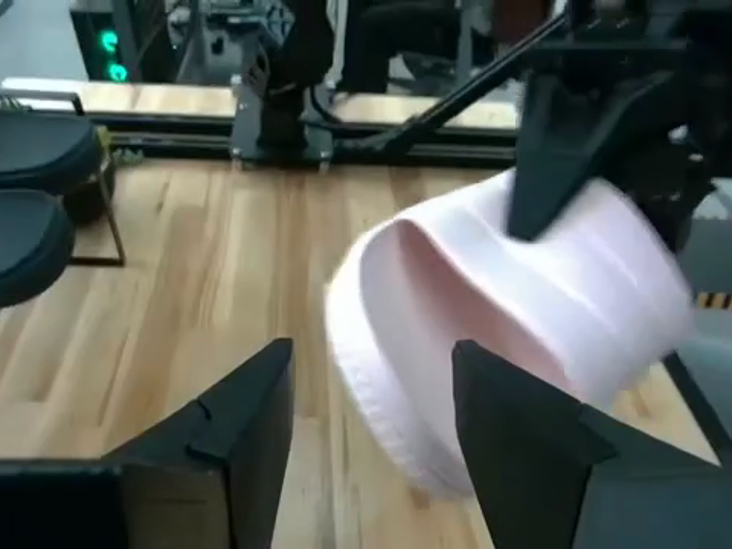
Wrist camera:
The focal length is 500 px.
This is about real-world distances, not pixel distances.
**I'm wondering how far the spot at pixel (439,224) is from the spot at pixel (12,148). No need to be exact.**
The 3D distance between the spot at pixel (12,148) and the spot at pixel (439,224) comes to 29 cm.

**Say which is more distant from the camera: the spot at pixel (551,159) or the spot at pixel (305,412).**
Out of the spot at pixel (551,159) and the spot at pixel (305,412), the one further from the camera is the spot at pixel (305,412).

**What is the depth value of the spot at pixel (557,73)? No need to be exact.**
The z-distance from the camera to the spot at pixel (557,73) is 21 cm.

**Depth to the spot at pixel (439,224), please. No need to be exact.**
The spot at pixel (439,224) is at a depth of 17 cm.

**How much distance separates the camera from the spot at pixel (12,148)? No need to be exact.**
The spot at pixel (12,148) is at a depth of 30 cm.

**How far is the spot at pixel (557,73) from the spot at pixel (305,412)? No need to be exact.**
The distance separating the spot at pixel (557,73) and the spot at pixel (305,412) is roughly 30 cm.

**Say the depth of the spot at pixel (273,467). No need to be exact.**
The range from the camera to the spot at pixel (273,467) is 8 cm.

